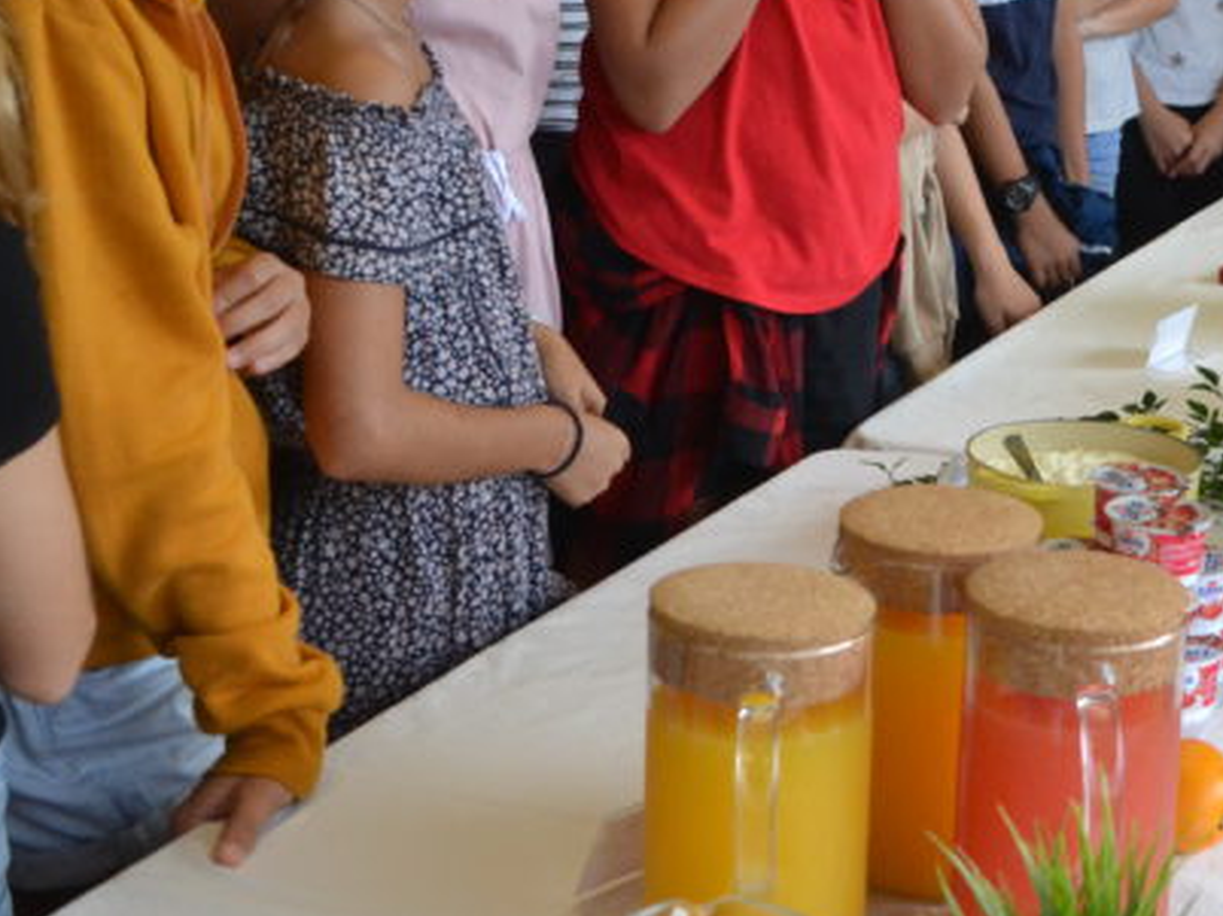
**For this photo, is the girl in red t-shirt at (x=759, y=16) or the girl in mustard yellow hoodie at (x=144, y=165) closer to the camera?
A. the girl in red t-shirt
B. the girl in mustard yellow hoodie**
B. the girl in mustard yellow hoodie

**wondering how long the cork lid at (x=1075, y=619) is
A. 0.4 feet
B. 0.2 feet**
A. 0.4 feet

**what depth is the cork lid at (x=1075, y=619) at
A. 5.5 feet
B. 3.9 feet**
A. 5.5 feet

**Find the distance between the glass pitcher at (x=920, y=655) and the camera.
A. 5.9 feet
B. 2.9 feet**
A. 5.9 feet

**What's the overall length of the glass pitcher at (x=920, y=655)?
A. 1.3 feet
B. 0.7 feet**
B. 0.7 feet

